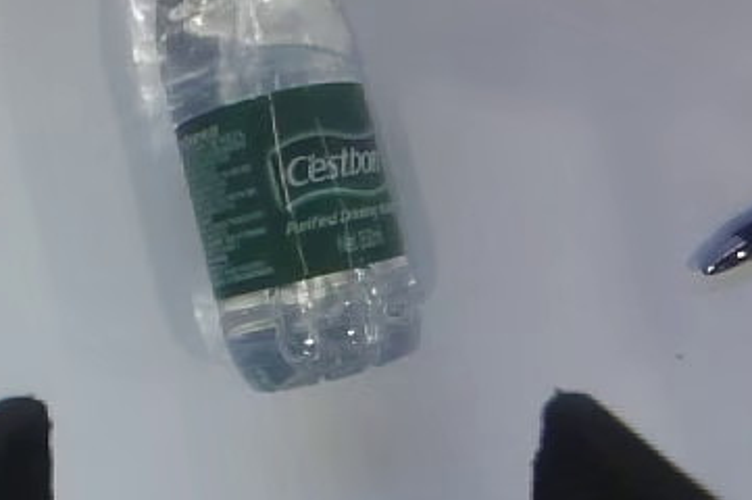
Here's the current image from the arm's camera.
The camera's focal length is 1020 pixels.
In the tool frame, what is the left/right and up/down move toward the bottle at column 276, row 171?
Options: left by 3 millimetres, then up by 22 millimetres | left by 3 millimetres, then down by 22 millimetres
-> left by 3 millimetres, then down by 22 millimetres
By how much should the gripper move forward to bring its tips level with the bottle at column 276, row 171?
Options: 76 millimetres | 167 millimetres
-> 167 millimetres
